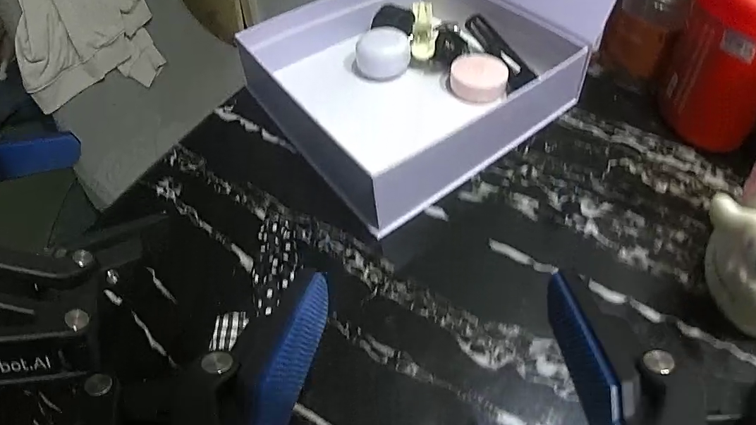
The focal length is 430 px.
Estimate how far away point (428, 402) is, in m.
0.210
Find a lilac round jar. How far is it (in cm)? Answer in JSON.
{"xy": [379, 53], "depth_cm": 37.6}
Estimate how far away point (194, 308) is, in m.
0.239
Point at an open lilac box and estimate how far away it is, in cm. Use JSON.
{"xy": [497, 124], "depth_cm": 30.6}
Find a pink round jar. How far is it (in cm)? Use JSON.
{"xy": [477, 78], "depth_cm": 36.7}
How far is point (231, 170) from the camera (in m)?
0.322
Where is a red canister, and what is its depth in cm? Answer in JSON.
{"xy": [730, 56], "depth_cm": 27.9}
